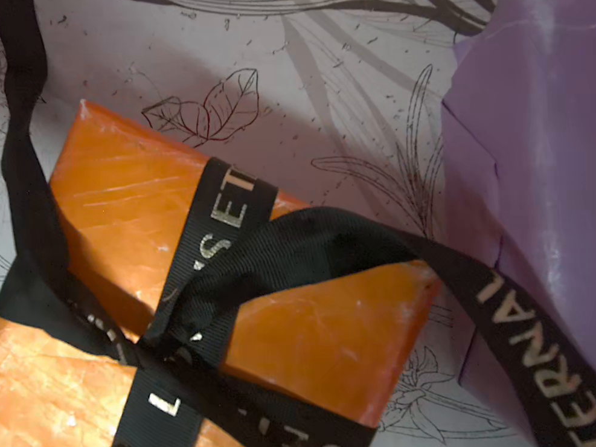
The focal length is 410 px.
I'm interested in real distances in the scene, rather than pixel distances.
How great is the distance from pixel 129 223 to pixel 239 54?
0.429 feet

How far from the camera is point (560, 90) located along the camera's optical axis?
0.459 ft

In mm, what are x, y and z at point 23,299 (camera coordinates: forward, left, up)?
(120, 92, -24)

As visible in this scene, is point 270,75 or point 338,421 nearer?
point 338,421

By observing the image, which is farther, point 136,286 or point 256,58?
point 256,58

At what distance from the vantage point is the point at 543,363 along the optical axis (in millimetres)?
122

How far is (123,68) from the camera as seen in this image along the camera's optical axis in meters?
0.22

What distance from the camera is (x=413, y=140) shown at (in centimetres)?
21.9

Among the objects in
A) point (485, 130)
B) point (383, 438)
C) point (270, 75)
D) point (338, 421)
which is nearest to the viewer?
point (338, 421)

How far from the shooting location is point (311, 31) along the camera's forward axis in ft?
0.74

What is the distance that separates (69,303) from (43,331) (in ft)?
0.07

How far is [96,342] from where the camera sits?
0.11m

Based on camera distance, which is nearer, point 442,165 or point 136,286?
point 136,286

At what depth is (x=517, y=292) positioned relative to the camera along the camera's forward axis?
12.2 cm

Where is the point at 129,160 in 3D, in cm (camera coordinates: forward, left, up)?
(12.9, 5.7, 2.0)

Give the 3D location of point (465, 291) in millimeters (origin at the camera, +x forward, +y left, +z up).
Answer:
(121, -43, -17)

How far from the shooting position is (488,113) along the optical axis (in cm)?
16.2

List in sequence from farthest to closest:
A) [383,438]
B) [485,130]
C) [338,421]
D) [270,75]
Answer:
[270,75] > [383,438] > [485,130] > [338,421]

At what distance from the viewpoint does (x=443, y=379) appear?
0.674ft

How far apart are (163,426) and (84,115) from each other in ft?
0.33

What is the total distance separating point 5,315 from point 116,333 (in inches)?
1.85

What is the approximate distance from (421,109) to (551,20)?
8.1cm

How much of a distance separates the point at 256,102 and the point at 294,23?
0.147 ft
